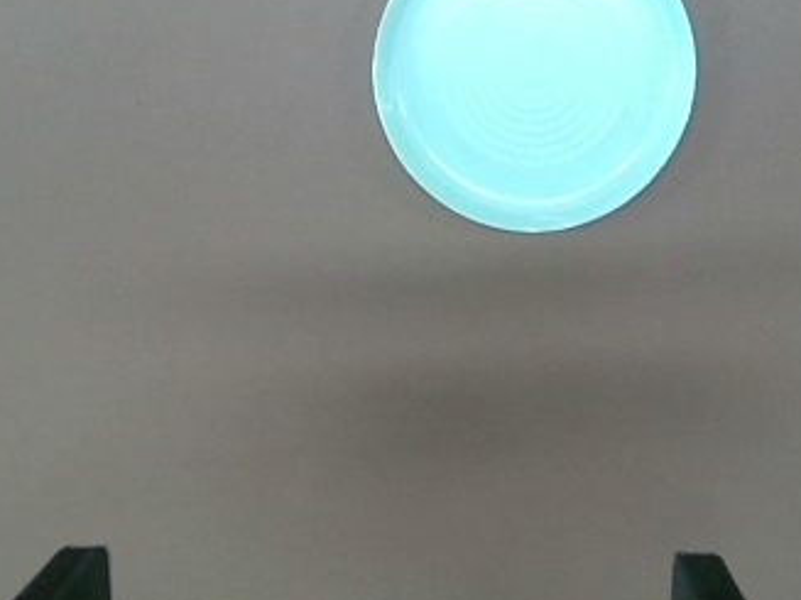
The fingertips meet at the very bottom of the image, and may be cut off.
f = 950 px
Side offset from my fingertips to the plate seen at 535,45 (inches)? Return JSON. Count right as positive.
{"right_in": 2.2}

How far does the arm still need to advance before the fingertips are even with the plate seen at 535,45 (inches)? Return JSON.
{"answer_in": 15.7}

